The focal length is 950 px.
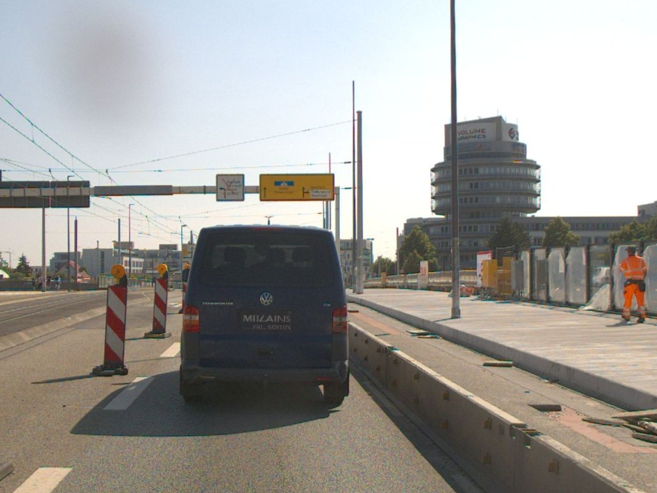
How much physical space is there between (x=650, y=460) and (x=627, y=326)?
1285 centimetres

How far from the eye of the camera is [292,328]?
383 inches

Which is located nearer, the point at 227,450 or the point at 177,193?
the point at 227,450

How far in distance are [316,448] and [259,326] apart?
1.92 m

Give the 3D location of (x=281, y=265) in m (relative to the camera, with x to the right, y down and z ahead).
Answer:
(-0.49, 0.18, 9.86)

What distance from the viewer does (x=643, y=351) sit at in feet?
49.8

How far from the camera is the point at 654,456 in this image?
26.7 feet

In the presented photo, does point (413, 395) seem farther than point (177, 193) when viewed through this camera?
No

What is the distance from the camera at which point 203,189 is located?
74124 millimetres

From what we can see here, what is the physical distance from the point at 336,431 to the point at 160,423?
173 centimetres

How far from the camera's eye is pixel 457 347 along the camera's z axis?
65.3 feet

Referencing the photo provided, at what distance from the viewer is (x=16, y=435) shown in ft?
27.3

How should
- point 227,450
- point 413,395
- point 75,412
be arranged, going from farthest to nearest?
1. point 413,395
2. point 75,412
3. point 227,450

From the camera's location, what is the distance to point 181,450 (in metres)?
7.88

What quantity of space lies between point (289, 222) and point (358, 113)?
4381cm

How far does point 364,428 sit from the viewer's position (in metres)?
9.21

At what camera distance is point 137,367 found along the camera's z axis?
14.2 meters

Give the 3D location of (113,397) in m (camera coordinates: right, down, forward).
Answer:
(-2.49, 1.66, 10.90)

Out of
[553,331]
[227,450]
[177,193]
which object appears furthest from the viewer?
[177,193]

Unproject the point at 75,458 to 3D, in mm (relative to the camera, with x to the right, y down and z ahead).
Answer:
(-2005, 1600, 7461)

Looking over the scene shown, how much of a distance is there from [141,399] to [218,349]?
1576 mm

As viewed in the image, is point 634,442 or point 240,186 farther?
point 240,186

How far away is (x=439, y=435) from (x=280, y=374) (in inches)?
70.9
